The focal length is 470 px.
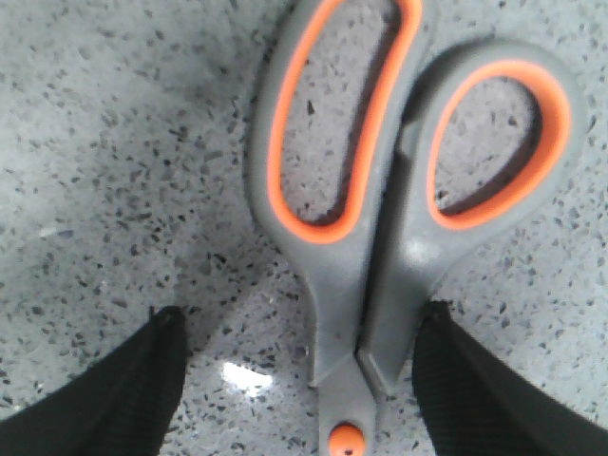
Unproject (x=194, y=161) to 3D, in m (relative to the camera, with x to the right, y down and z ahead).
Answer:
(-0.028, -0.012, 0.118)

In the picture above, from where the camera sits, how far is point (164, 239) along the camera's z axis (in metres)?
0.120

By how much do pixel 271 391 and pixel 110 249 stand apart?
0.185 feet

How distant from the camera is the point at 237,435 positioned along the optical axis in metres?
0.127

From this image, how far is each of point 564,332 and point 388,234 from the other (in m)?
0.058

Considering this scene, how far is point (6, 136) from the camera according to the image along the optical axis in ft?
0.376

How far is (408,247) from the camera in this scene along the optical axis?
118 millimetres

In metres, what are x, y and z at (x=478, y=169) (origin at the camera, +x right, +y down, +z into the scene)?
(0.045, -0.010, 0.123)

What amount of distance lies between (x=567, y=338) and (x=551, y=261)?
0.022 meters

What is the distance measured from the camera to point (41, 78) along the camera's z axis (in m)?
0.113

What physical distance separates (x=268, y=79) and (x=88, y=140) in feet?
0.153

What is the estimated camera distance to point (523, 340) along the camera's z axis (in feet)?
0.424

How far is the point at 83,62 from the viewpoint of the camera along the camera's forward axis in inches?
4.47

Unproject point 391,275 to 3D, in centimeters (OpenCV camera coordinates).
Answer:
(2.2, 1.7, 11.8)

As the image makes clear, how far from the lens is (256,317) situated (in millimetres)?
124

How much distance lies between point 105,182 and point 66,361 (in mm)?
47

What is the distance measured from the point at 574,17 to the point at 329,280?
0.301 feet

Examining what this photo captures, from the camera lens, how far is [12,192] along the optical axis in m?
0.116
